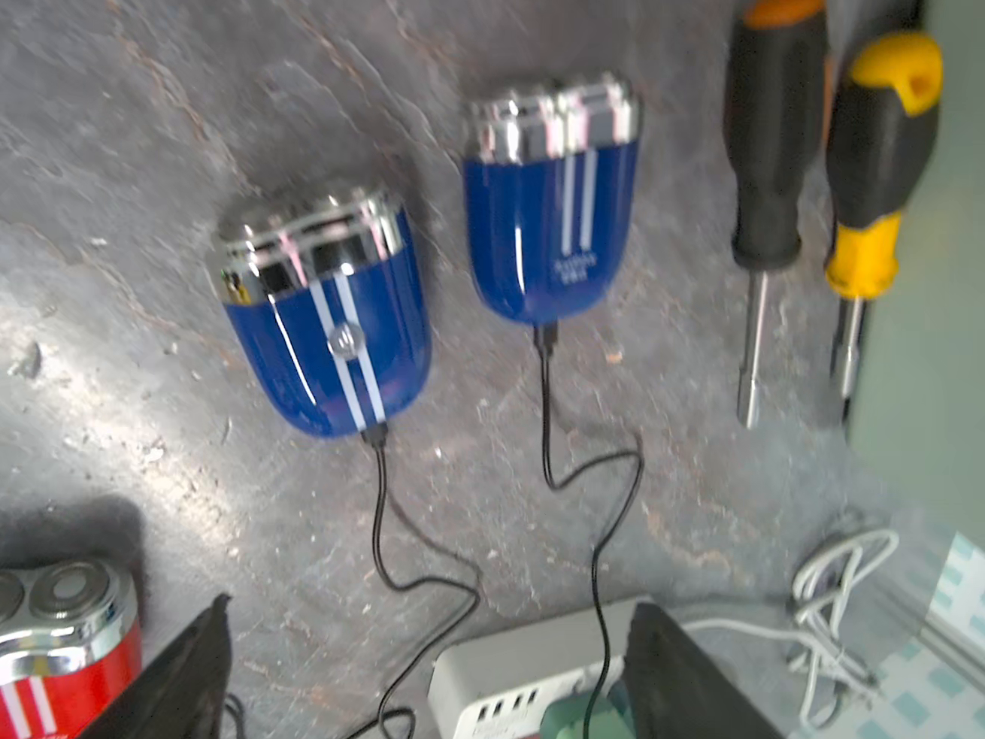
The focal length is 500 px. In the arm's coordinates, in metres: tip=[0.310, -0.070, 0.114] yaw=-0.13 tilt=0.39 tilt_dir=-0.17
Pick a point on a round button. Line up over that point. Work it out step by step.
Round button: pixel (345, 342)
Going straight down, the gripper lands at: (336, 427)
Offset right in the picture ≈ 0.004 m
Offset up in the picture ≈ 0.028 m
Picture right, in the arm's axes = (cos(yaw), sin(yaw)) = (cos(-0.13), sin(-0.13)) = (0.992, -0.130)
Picture up, in the arm's axes = (-sin(yaw), cos(yaw)) = (0.130, 0.992)
Move = offset right · picture right + offset up · picture up = 0.004 · (0.992, -0.130) + 0.028 · (0.130, 0.992) = (0.008, 0.027) m
New position = tip + move = (0.310, -0.070) + (0.008, 0.027) = (0.318, -0.043) m
Length of the move = √(0.008² + 0.027²) = 0.028 m
Lined up to begin with (within 0.02 m)? 0.028 ≥ 0.02, so no
